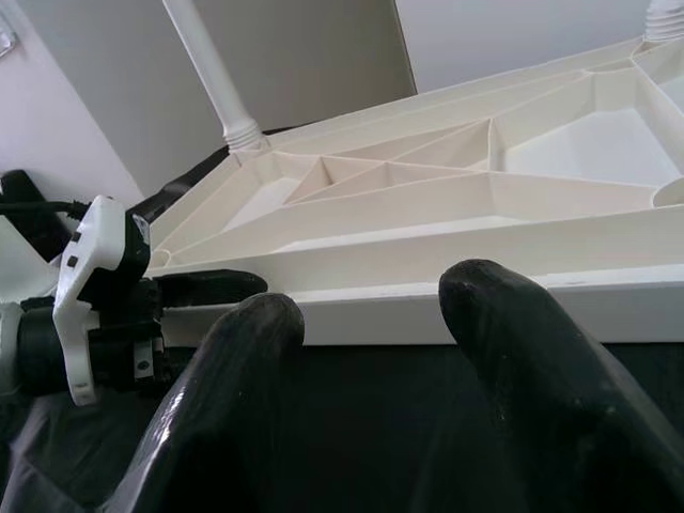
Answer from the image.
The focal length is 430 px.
(1) Estimate depth: point x=456, y=339. Reply in plain English.
Solution: It's 100 mm away.
(2) Along the viewing direction, how far away is point x=281, y=332? Reply in plain English.
Solution: Somewhere near 82 mm.
(3) Which is the far one, point x=445, y=275 or point x=524, y=374? Reply in plain English.
Solution: It would be point x=445, y=275.
(4) I want to know how far point x=665, y=369 is from the camera. Reply in plain English.
Solution: Maybe 160 mm.
(5) camera to point x=204, y=385 longer than camera to point x=95, y=204?
Solution: No.
(6) Length of the straight line joining point x=281, y=332 and point x=665, y=369? Reply in plain English.
Solution: I get 156 mm.
